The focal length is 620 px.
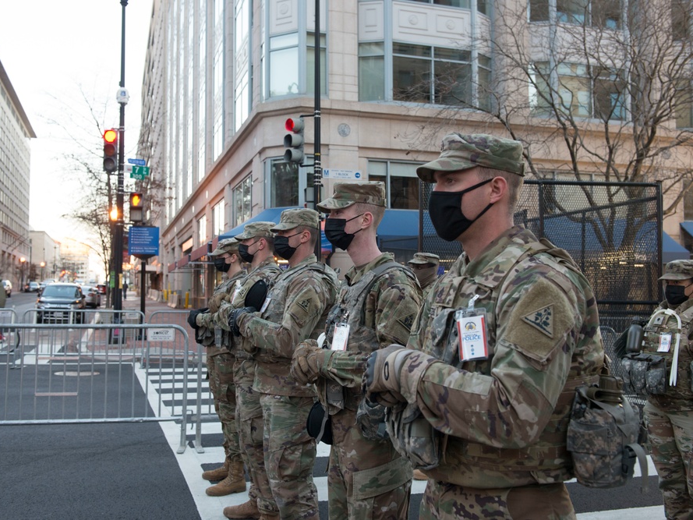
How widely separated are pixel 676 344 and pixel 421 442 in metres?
3.54

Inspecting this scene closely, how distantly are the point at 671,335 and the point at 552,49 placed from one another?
12.4 meters

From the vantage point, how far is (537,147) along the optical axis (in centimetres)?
2203

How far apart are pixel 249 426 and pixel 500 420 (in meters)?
3.09

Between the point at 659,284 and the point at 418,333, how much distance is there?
6732 mm

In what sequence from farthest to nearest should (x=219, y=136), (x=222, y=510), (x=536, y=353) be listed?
(x=219, y=136) → (x=222, y=510) → (x=536, y=353)

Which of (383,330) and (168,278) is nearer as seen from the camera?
(383,330)

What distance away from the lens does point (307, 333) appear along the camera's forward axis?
393cm

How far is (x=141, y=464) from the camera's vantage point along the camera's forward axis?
20.7 feet

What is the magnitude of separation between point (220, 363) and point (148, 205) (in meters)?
24.1

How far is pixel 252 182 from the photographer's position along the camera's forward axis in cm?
2352

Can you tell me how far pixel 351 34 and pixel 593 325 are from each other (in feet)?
70.9

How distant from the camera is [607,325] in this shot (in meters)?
8.34

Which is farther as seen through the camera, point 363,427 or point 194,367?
point 194,367

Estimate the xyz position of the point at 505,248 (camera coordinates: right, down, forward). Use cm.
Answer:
(56, -4, 216)

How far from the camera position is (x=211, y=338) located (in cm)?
596

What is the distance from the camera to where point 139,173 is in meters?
16.0

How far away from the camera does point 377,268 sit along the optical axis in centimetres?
333

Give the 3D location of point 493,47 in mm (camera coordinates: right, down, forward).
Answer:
(4739, -6824, 19884)

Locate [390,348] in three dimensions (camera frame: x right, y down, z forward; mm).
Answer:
(150, 297, 2083)

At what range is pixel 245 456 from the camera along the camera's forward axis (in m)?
4.70

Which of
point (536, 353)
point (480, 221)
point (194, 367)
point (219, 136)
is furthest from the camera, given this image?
point (219, 136)

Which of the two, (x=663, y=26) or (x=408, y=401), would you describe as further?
(x=663, y=26)
